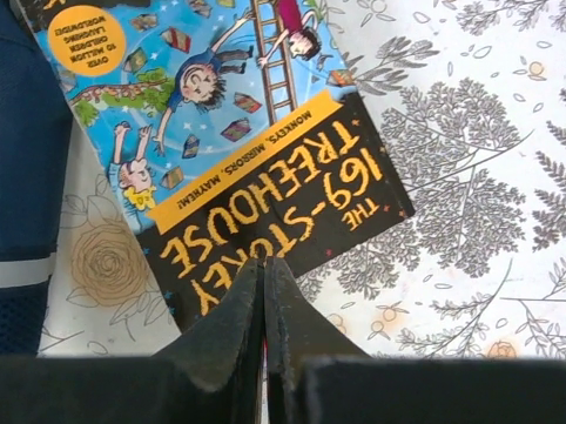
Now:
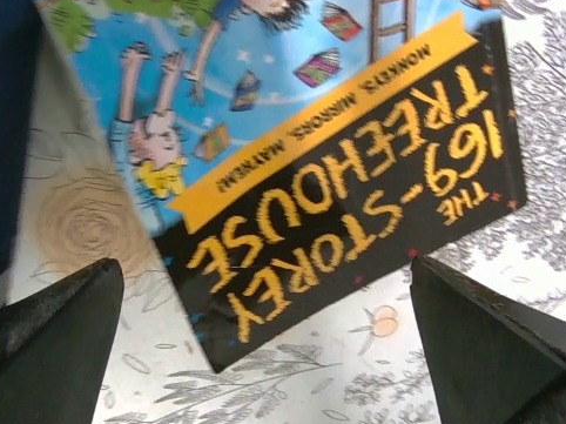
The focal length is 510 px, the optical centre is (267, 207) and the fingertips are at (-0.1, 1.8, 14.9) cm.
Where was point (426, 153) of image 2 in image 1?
[323, 179]
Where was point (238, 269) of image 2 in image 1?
[197, 262]
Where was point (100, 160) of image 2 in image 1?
[111, 212]
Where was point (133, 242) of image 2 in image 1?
[135, 269]
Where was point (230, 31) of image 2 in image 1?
[178, 112]
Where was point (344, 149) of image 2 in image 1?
[262, 179]
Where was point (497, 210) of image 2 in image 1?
[389, 218]
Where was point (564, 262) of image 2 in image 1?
[477, 269]
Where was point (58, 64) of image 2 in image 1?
[79, 135]
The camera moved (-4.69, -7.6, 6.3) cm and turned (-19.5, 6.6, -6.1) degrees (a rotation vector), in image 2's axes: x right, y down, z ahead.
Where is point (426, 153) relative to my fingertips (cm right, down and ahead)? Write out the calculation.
In image 1: (323, 179)
Lens distortion: small
With the camera's turn undone = (323, 179) rotated by (19.5, -6.6, 6.1) degrees = (278, -1)
Parallax in y = -1 − 153 = -154 px
Pixels from centre = -1 − 207 = -208 px
Depth = (focal length × move down − pixels from centre × move ahead) / parallax = (510 × (-7.6) − (-208) × 6.3) / (-154) = (-3876 − (-1310.4)) / (-154) = -2565.6 / (-154) = 16.7 cm
Right of the camera = (x − centre x) × depth / focal length = (426 − 267) × 16.7 / 510 = 5.2 cm
Down from the camera = (y − centre y) × depth / focal length = (153 − 207) × 16.7 / 510 = -1.8 cm
From the fingertips = (right, down, depth) − fingertips = (5.2, -1.8, 16.7) − (-0.1, 1.8, 14.9) = (5.3, -3.6, 1.8) cm
Between the fingers? no
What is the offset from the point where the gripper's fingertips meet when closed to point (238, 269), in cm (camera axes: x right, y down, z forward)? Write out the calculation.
In image 1: (197, 262)
Lens distortion: small
With the camera's turn undone = (197, 262) rotated by (19.5, -6.6, 6.1) degrees = (137, 74)
Parallax in y = 74 − 269 = -195 px
Pixels from centre = 74 − 207 = -133 px
Depth = (focal length × move down − pixels from centre × move ahead) / parallax = (510 × (-7.6) − (-133) × 6.3) / (-195) = (-3876 − (-837.9)) / (-195) = -3038.1 / (-195) = 15.6 cm
Right of the camera = (x − centre x) × depth / focal length = (238 − 267) × 15.6 / 510 = -0.9 cm
Down from the camera = (y − centre y) × depth / focal length = (269 − 207) × 15.6 / 510 = 1.9 cm
From the fingertips = (right, down, depth) − fingertips = (-0.9, 1.9, 15.6) − (-0.1, 1.8, 14.9) = (-0.8, 0.1, 0.7) cm
Between the fingers? yes
